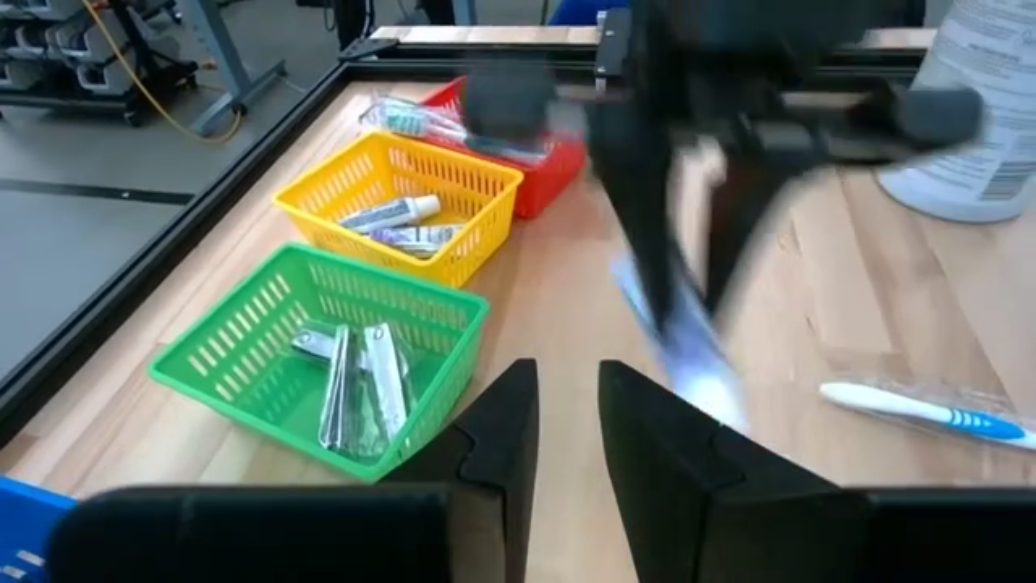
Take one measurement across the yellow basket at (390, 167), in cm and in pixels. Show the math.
Real span ≈ 16.1 cm
Edges: (304, 175), (508, 235)
Span in pixels = sqrt((508 - 304)^2 + (235 - 175)^2) = 213 px
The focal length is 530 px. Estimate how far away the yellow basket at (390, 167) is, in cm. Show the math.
Distance from the camera = focal length * real span / span in pixels = 530 * 16.1 / 213 = 40.1 cm
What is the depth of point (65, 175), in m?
2.21
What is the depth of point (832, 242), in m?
0.39
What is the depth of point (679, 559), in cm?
6.6
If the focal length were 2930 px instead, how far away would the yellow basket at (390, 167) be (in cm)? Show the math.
Distance from the camera = focal length * real span / span in pixels = 2930 * 16.1 / 213 = 221.5 cm
